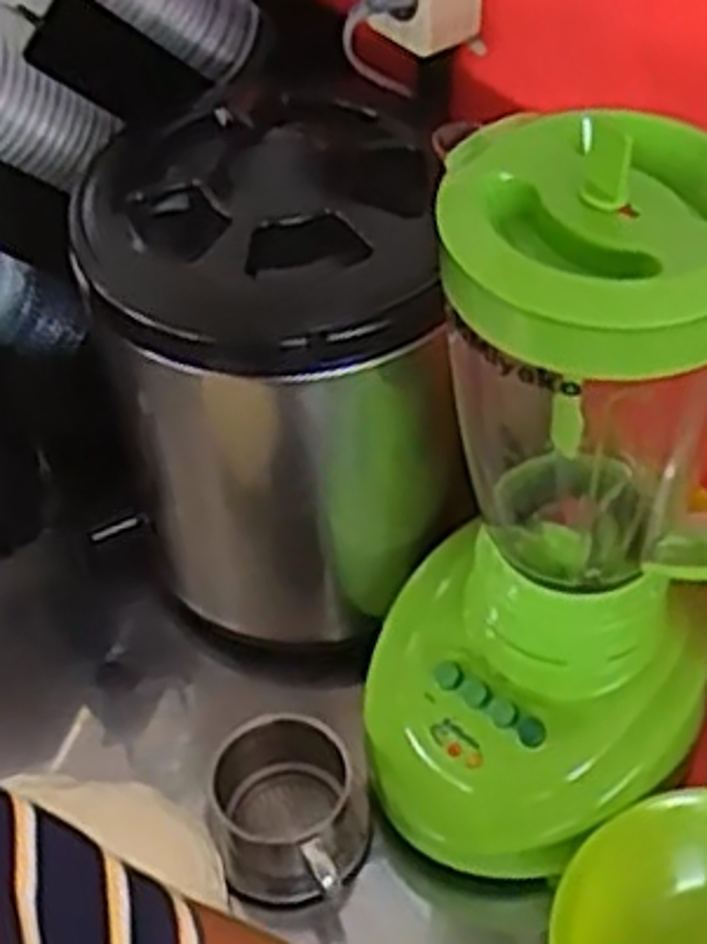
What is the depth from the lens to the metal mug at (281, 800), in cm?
71.2
